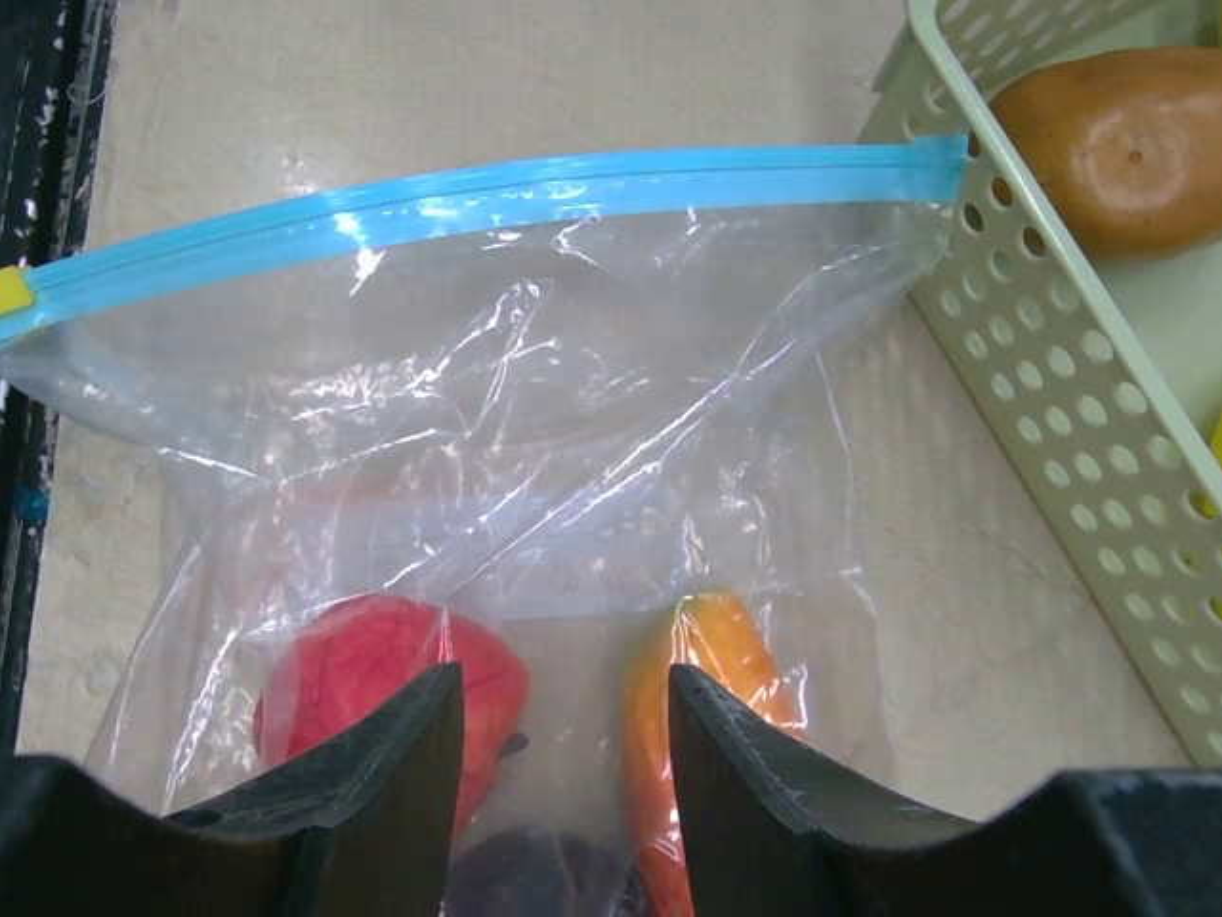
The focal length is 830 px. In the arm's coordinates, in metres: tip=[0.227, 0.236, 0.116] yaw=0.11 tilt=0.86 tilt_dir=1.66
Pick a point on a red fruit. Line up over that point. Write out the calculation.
Red fruit: pixel (380, 635)
Spot straight below the gripper: (555, 631)
Gap right in the picture ≈ -0.044 m
Gap up in the picture ≈ 0.002 m
Picture right, in the arm's axes = (cos(yaw), sin(yaw)) = (cos(0.11), sin(0.11)) = (0.994, 0.110)
Picture up, in the arm's axes = (-sin(yaw), cos(yaw)) = (-0.110, 0.994)
Move = gap right × picture right + gap up × picture up = -0.044 × (0.994, 0.110) + 0.002 × (-0.110, 0.994) = (-0.044, -0.003) m
New position = tip + move = (0.227, 0.236) + (-0.044, -0.003) = (0.183, 0.233) m
Length of the move = √((-0.044)² + (-0.003)²) = 0.044 m
Lined up already (within 0.02 m)? 0.044 ≥ 0.02, so no
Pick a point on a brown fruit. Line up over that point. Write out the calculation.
Brown fruit: pixel (1161, 132)
Spot straight below the gripper: (555, 631)
Gap right in the picture ≈ 0.164 m
Gap up in the picture ≈ 0.135 m
Picture right, in the arm's axes = (cos(yaw), sin(yaw)) = (cos(0.11), sin(0.11)) = (0.994, 0.110)
Picture up, in the arm's axes = (-sin(yaw), cos(yaw)) = (-0.110, 0.994)
Move = gap right × picture right + gap up × picture up = 0.164 × (0.994, 0.110) + 0.135 × (-0.110, 0.994) = (0.148, 0.152) m
New position = tip + move = (0.227, 0.236) + (0.148, 0.152) = (0.375, 0.388) m
Length of the move = √(0.148² + 0.152²) = 0.212 m
Lined up already (within 0.02 m)? 0.212 ≥ 0.02, so no
